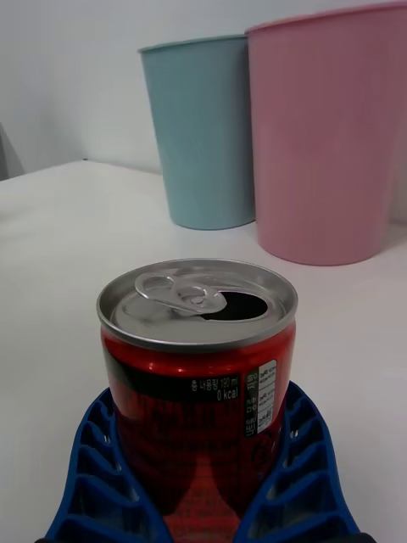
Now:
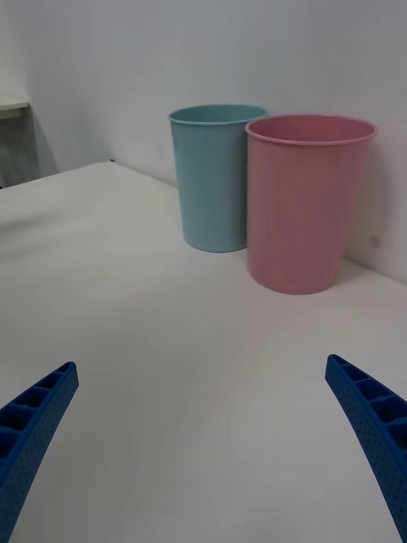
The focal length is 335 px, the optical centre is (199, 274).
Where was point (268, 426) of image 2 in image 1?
[350, 469]
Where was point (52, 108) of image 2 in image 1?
[18, 116]
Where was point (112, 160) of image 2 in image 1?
[84, 159]
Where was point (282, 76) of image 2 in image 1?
out of view
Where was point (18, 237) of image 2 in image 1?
out of view
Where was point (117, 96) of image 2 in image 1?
[84, 82]
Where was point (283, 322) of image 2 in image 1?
[327, 301]
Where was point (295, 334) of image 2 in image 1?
[349, 315]
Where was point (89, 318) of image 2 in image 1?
[41, 322]
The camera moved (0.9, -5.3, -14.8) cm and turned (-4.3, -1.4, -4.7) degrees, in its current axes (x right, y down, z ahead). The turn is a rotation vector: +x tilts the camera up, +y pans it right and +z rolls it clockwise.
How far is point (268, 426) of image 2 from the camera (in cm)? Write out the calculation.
In image 1: (350, 469)
Lens distortion: small
Corrected for the turn = (350, 469) rotated by (4.3, 1.4, 4.7) degrees = (338, 450)
Shift in x = 338 - 268 = 70 px
Pixels from centre = 338 - 199 = 139 px
Depth = (focal length · move right - pixels from centre · move ahead) / shift = (335 · 0.9 - 139 · (-14.8)) / 70 = (301.5 - (-2057.2)) / 70 = 2358.7 / 70 = 33.7 cm
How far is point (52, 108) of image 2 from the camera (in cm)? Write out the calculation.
In image 1: (18, 116)
Lens distortion: small
Corrected for the turn = (18, 116) rotated by (4.3, 1.4, 4.7) degrees = (36, 72)
Shift in y = 72 - 108 = -36 px
Pixels from centre = 72 - 274 = -202 px
Depth = (focal length · move down - pixels from centre · move ahead) / shift = (335 · (-5.3) - (-202) · (-14.8)) / (-36) = (-1775.5 - 2989.6) / (-36) = -4765.1 / (-36) = 132.4 cm
